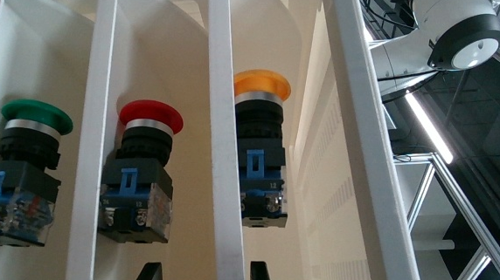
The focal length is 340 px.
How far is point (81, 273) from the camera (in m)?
0.145
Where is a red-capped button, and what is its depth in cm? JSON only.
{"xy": [141, 109], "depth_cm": 19.3}
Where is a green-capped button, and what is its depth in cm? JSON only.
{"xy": [39, 112], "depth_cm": 18.8}
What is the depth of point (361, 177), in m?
0.143
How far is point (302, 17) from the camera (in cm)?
23.0
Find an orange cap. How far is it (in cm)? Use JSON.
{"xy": [255, 79], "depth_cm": 18.2}
